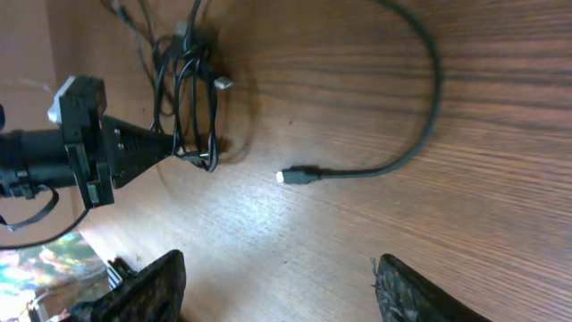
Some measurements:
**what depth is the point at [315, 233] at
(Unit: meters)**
0.219m

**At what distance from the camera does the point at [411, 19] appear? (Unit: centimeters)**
15.4cm

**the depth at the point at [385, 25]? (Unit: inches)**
6.5in

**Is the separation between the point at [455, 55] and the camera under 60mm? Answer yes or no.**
no

